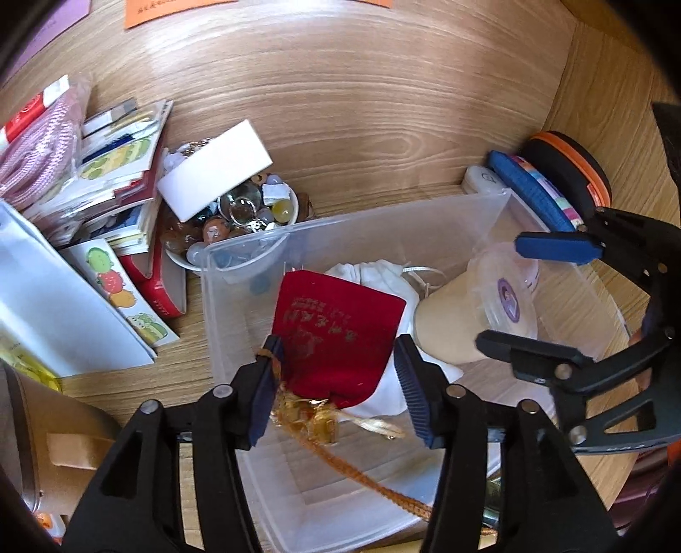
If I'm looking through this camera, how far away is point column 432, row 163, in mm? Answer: ~289 millimeters
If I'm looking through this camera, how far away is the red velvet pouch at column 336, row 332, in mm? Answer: ~124 millimeters
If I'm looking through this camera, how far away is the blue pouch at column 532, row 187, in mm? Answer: ~250 millimeters
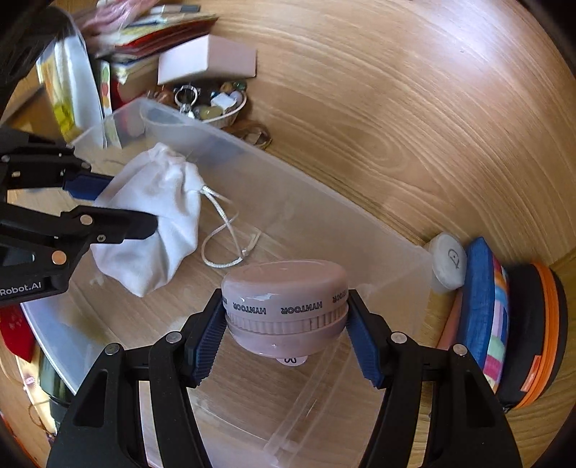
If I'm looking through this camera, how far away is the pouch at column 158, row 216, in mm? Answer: ~112 millimeters
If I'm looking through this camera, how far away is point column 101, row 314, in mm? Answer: ~117 millimeters
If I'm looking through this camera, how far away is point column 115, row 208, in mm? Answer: ~99 millimeters
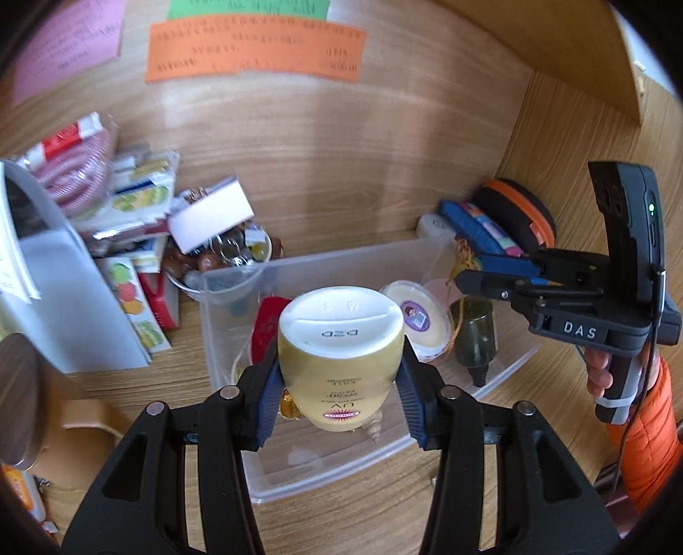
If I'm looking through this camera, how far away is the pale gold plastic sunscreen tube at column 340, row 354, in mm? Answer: ~86 millimeters
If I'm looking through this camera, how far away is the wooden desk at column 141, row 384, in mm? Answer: ~168 millimeters
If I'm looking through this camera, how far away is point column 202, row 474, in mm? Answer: ~41 millimeters
